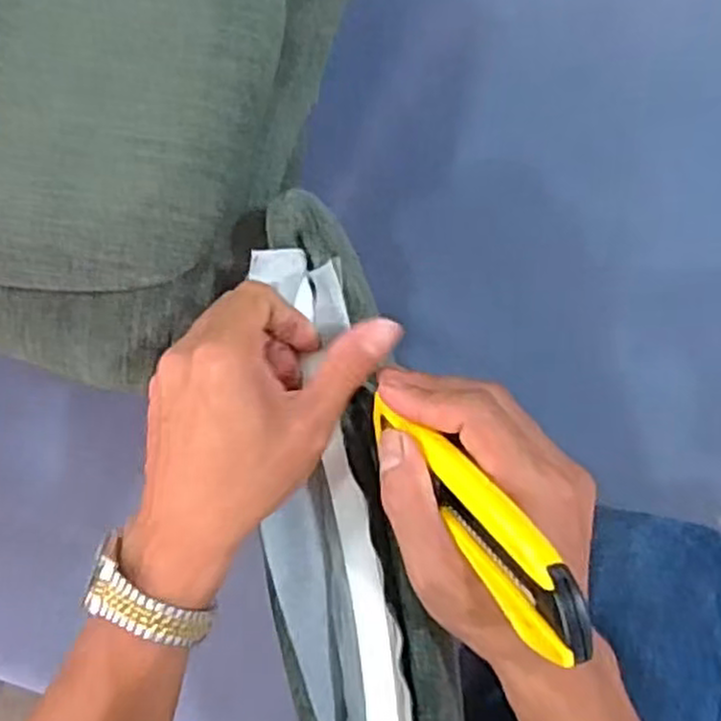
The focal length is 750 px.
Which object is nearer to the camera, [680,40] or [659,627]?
[659,627]

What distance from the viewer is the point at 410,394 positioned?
0.325 m

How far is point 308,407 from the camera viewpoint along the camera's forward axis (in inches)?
12.89

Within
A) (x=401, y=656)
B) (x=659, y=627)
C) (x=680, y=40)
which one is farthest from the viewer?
(x=680, y=40)

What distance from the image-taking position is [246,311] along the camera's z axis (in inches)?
13.30

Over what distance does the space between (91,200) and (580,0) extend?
0.390m

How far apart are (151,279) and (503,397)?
19.7cm

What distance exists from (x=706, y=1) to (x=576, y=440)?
31.8cm

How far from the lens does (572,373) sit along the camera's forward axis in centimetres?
59.3

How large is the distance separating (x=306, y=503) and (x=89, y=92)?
24.3 centimetres

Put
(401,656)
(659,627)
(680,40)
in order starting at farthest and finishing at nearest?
(680,40) > (659,627) > (401,656)

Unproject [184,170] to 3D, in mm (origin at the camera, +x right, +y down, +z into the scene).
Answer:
(-93, -98, 386)

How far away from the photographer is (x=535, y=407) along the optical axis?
1.940ft

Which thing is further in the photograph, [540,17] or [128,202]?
[540,17]

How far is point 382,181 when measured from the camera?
58.4cm

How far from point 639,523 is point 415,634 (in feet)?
0.703

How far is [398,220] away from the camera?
58.6 cm

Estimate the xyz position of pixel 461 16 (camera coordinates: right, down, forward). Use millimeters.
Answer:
(70, -253, 585)

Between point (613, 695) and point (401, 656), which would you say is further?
point (401, 656)

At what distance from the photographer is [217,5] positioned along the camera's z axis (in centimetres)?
40.5

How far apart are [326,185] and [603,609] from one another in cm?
34.8

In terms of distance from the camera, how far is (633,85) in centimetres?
57.8

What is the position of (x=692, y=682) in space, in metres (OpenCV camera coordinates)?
(0.189, 0.188, 0.461)
